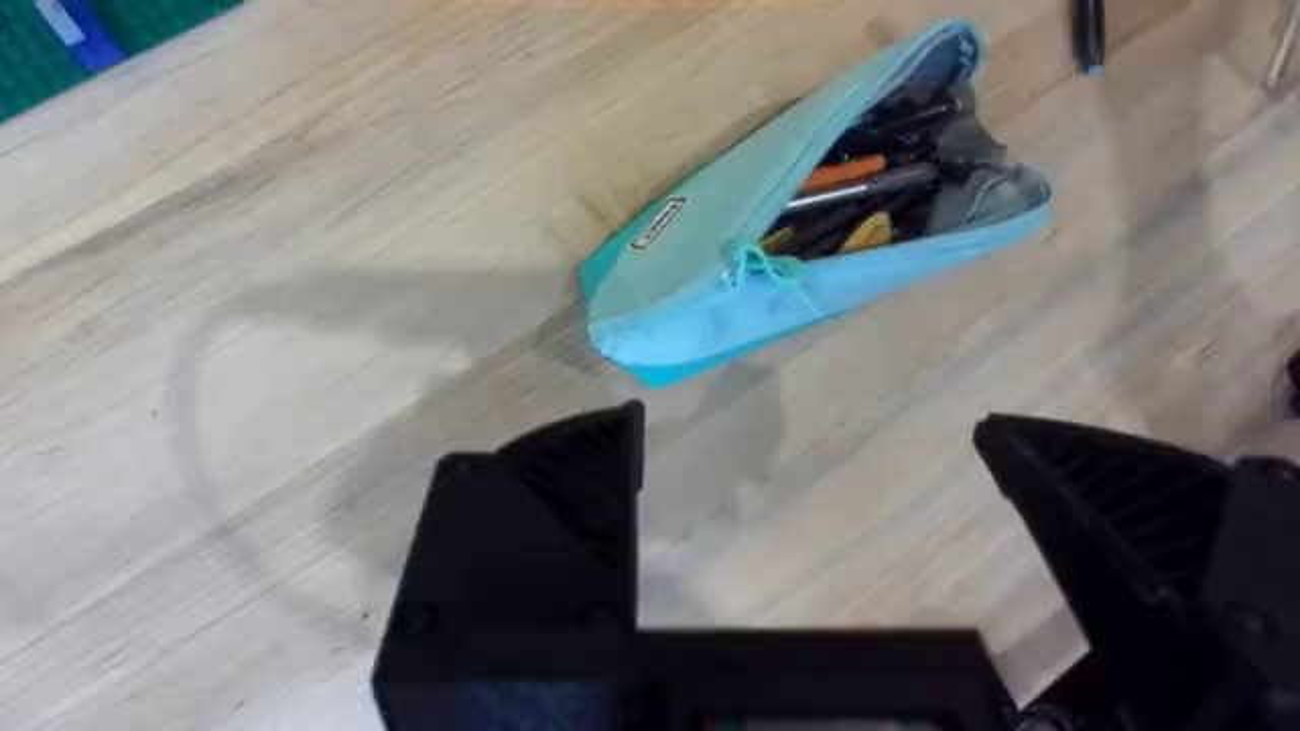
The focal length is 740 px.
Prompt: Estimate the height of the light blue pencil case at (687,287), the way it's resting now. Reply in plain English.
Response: It stands 4.1 in high.

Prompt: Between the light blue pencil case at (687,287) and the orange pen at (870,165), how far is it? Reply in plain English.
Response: Somewhere around 5.6 in.

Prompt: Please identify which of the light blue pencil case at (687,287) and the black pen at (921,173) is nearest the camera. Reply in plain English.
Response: That would be the light blue pencil case.

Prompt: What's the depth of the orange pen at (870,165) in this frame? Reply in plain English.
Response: Around 15.1 in.

